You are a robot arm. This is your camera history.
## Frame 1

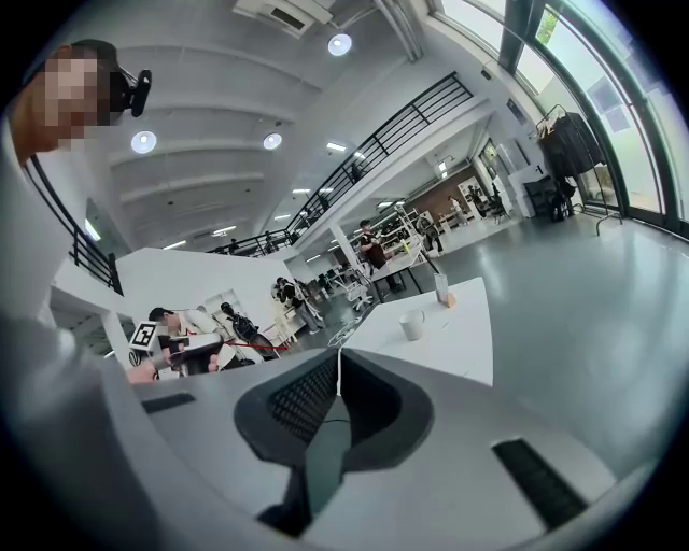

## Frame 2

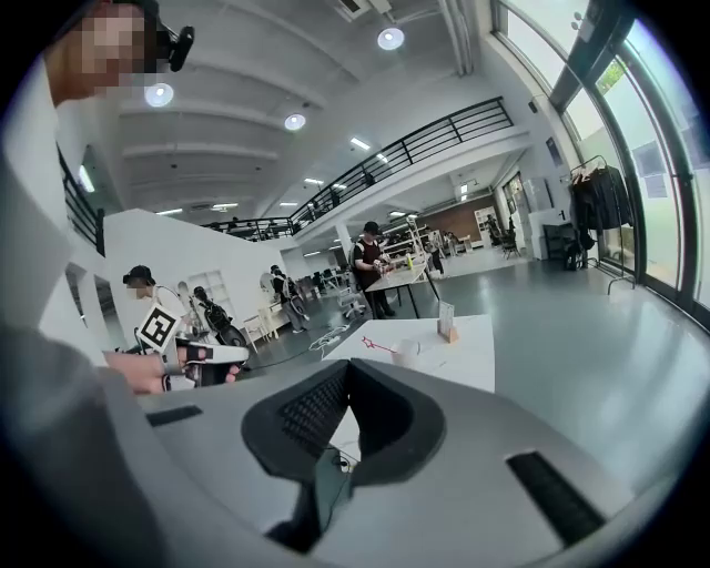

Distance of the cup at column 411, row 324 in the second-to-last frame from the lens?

1.9 feet

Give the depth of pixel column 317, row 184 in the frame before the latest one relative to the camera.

25.2 feet

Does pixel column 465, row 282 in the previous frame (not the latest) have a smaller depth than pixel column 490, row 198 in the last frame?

yes

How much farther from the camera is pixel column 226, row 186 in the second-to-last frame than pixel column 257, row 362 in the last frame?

9.4 feet

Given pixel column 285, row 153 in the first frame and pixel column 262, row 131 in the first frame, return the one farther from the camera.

pixel column 285, row 153 in the first frame

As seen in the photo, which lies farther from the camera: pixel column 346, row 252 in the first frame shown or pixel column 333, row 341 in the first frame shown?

pixel column 346, row 252 in the first frame shown

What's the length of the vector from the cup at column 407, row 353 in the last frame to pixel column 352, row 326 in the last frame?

8.1 feet

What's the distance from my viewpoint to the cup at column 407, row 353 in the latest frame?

1.6 feet

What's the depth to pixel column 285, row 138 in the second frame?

15.6 feet

